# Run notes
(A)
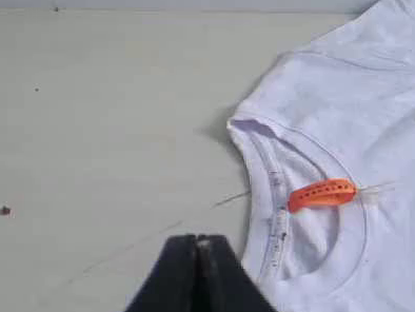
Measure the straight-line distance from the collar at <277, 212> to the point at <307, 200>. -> 23 mm.
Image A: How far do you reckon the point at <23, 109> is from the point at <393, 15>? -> 456 mm.
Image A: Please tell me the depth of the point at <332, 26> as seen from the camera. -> 631 mm.
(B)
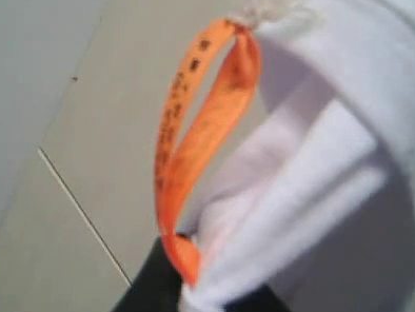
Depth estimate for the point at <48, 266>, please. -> 733 mm.
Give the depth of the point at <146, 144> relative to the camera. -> 611 mm.
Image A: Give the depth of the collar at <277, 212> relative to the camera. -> 376 mm.
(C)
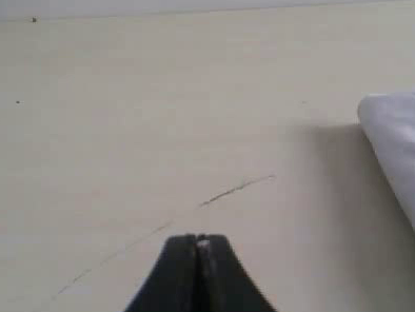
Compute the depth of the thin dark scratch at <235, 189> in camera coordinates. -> 396 mm.
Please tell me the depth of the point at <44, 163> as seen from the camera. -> 433 mm.
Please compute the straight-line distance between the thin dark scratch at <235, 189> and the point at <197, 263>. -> 296 mm.
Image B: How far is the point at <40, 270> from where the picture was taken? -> 746 mm.
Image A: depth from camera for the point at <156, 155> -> 430 mm.
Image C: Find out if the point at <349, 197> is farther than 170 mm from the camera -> Yes.
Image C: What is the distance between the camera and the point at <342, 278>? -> 325 mm.
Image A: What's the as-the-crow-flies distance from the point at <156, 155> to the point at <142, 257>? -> 109 mm.
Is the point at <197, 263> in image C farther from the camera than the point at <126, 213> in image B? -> No.
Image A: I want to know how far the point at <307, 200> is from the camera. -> 372 mm.
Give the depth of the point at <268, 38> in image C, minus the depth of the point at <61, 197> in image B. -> -115 mm.
